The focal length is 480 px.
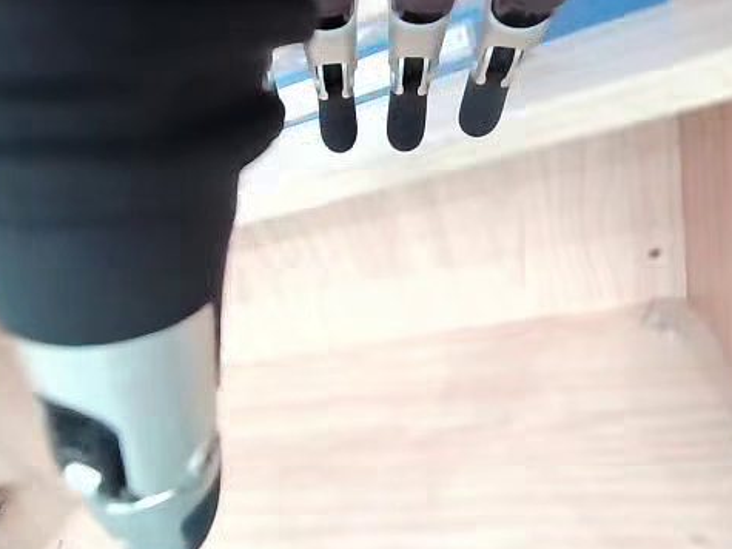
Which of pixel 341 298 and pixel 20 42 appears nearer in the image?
pixel 20 42

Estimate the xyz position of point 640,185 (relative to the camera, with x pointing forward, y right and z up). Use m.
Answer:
(0.413, 0.213, 0.070)

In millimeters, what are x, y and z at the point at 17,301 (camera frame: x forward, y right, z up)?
(61, -47, -4)

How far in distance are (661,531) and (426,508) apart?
0.138 meters

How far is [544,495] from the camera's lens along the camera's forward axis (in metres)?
0.341

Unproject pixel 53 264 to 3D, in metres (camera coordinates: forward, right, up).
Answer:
(0.058, -0.040, 0.001)

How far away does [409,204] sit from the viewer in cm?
44.4

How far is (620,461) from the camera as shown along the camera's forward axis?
347mm

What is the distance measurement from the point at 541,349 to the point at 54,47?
44.9cm

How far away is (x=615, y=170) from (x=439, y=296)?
0.180 meters

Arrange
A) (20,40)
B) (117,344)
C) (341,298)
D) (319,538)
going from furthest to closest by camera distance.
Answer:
(341,298)
(319,538)
(117,344)
(20,40)

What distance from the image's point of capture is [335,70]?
154 mm

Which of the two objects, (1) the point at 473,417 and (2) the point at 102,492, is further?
(1) the point at 473,417

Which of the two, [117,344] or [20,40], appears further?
[117,344]

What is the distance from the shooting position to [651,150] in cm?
39.7

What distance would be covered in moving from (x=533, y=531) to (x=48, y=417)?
0.328m

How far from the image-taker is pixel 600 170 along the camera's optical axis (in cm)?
41.0

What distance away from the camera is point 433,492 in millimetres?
365

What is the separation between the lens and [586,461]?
354 mm

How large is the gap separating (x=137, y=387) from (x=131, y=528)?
29mm

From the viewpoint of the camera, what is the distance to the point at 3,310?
0.204 feet

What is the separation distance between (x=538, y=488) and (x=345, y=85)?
0.303m

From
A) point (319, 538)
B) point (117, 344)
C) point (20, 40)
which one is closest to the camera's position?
point (20, 40)
